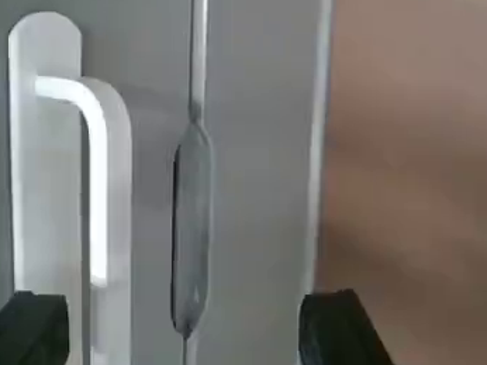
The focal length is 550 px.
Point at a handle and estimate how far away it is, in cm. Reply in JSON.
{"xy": [95, 305], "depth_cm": 18.2}
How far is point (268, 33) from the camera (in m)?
0.319
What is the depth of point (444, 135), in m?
0.364
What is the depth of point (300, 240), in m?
0.399
